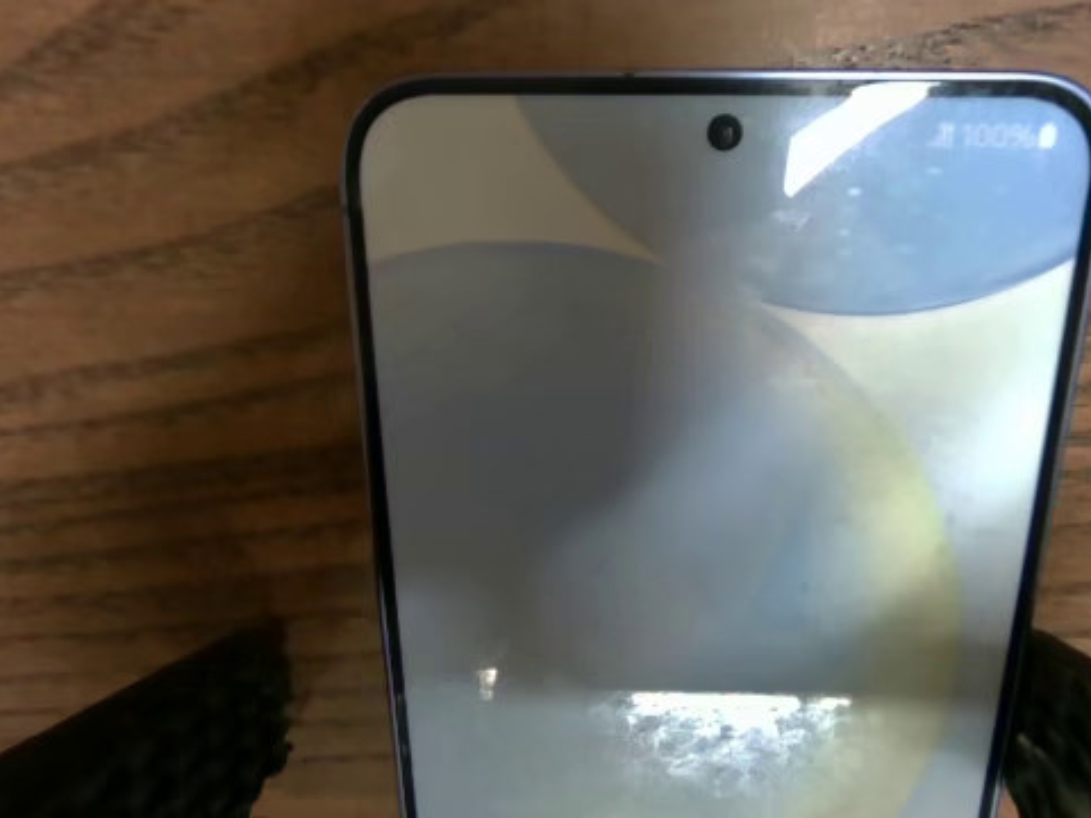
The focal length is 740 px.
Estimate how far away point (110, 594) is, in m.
0.10
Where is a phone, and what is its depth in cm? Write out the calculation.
Position in the image: (723, 280)
Edge pixels: (369, 445), (1060, 445)
Size in pixels = 1060 - 369 = 691 px
True size: about 7.5 cm
Depth = focal length * true size / size in pixels = 740 * 7.5 / 691 = 8.0 cm
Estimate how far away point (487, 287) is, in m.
0.08
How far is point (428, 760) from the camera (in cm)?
9.2
